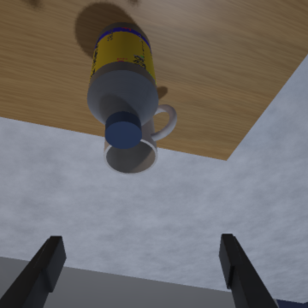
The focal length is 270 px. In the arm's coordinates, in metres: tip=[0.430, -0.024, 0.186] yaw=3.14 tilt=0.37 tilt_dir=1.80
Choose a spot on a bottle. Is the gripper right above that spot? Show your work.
Bottle: pixel (122, 84)
Going straight down, the gripper lands at: (136, 128)
Gap right in the picture: about -0.009 m
Gap up in the picture: about 0.019 m
Picture right, in the arm's axes = (cos(yaw), sin(yaw)) = (cos(3.14), sin(3.14)) = (-1.000, 0.002)
Picture up, in the arm's axes = (-sin(yaw), cos(yaw)) = (-0.002, -1.000)
Move = gap right * picture right + gap up * picture up = -0.009 * (-1.000, 0.002) + 0.019 * (-0.002, -1.000) = (0.009, -0.019) m
New position = tip + move = (0.430, -0.024) + (0.009, -0.019) = (0.439, -0.043) m
Length of the move = sqrt(0.009^2 + (-0.019)^2) = 0.021 m
Lined up (within 0.02 m)? 0.021 >= 0.02, so no
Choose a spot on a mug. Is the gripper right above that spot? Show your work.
Mug: pixel (142, 151)
Going straight down, the gripper lands at: (136, 128)
Gap right in the picture: about 0.002 m
Gap up in the picture: about -0.130 m
Picture right, in the arm's axes = (cos(yaw), sin(yaw)) = (cos(3.14), sin(3.14)) = (-1.000, 0.002)
Picture up, in the arm's axes = (-sin(yaw), cos(yaw)) = (-0.002, -1.000)
Move = gap right * picture right + gap up * picture up = 0.002 * (-1.000, 0.002) + (-0.130) * (-0.002, -1.000) = (-0.002, 0.130) m
New position = tip + move = (0.430, -0.024) + (-0.002, 0.130) = (0.428, 0.106) m
Length of the move = sqrt((-0.002)^2 + 0.130^2) = 0.130 m
Lined up (within 0.02 m)? 0.130 >= 0.02, so no
